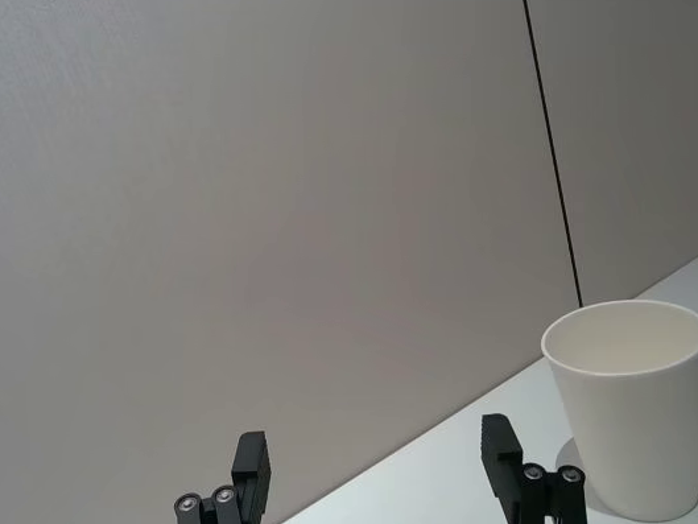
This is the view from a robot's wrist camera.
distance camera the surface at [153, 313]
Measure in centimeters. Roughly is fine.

33 centimeters

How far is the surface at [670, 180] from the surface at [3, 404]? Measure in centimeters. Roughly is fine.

63 centimeters

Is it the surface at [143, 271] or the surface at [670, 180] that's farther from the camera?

The surface at [670, 180]

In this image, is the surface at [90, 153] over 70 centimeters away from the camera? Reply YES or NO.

NO

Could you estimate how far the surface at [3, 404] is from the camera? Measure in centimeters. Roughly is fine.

29 centimeters

